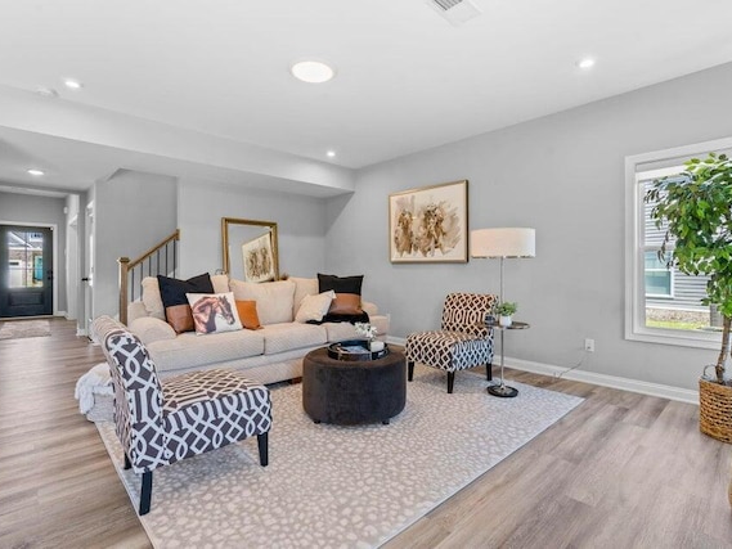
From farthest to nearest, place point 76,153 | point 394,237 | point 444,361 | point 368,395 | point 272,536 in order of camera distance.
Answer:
1. point 394,237
2. point 76,153
3. point 444,361
4. point 368,395
5. point 272,536

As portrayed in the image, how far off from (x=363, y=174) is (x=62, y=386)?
4.52 m

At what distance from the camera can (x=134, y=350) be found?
1799mm

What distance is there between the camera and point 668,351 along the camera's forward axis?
3.28 meters

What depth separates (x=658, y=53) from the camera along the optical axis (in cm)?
284

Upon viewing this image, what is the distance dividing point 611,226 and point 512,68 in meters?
1.72

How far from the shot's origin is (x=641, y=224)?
11.3ft

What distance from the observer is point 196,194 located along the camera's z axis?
5.47 metres

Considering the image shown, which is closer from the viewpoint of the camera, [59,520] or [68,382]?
[59,520]

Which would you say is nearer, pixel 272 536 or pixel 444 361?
pixel 272 536

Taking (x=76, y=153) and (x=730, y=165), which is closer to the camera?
(x=730, y=165)

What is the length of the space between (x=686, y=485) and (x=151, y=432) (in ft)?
8.95

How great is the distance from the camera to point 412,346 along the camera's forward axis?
12.3 ft

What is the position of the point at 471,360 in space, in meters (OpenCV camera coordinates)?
(0.98, 0.80, 3.58)

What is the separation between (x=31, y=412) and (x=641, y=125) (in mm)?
5624

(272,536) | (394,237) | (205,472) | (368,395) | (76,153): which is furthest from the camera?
(394,237)

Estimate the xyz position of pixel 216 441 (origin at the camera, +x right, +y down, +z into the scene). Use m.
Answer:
(-0.78, 0.87, 2.03)

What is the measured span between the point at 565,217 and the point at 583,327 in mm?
1104

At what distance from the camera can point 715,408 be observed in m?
2.53

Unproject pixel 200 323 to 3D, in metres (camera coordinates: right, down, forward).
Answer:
(-1.53, 0.45, 3.59)

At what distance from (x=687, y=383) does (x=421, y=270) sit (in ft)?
9.83

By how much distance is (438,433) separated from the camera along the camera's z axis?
2.61 m

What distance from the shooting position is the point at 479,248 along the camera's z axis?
3.41 metres
